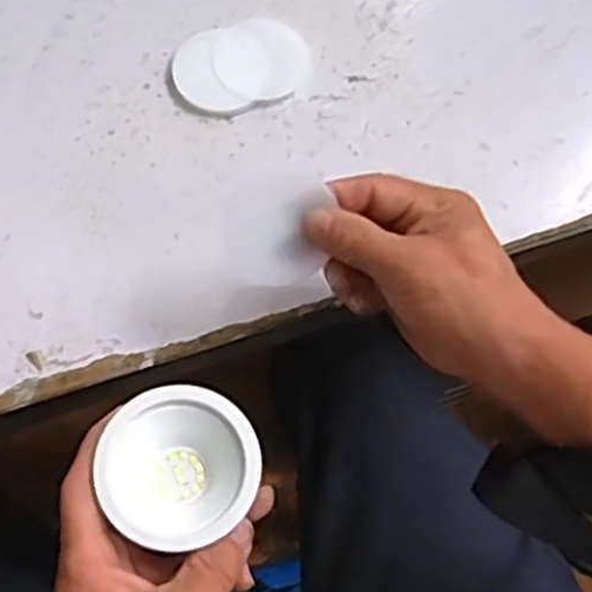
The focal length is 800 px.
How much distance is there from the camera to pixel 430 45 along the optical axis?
51.7cm

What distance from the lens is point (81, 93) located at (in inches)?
19.14

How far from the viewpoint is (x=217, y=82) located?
484mm

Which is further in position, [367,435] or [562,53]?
[367,435]

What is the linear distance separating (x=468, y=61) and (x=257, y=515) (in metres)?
0.318

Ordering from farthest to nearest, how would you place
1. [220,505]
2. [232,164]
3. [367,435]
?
[367,435] → [232,164] → [220,505]

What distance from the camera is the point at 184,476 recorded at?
369 mm

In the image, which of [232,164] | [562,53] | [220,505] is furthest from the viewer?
[562,53]

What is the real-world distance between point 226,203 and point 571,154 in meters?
0.216

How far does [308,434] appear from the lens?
591mm

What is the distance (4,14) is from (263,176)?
0.678ft

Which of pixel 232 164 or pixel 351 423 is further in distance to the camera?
pixel 351 423

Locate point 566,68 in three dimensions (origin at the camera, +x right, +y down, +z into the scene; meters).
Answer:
(0.172, -0.146, 0.519)

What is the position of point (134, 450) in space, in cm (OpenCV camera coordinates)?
(-7.4, 7.1, 36.2)

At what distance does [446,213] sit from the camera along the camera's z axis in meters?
0.374

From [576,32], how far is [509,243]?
0.160m

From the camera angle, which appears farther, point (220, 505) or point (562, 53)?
point (562, 53)

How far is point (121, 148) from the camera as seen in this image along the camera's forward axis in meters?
0.474

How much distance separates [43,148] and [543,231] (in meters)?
0.301

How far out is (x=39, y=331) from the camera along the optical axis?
0.428 metres

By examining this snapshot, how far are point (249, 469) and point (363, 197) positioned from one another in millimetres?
137

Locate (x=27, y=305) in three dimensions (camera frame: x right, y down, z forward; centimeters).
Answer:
(-14.9, 0.5, 43.3)

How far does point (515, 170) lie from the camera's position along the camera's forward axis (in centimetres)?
49.1
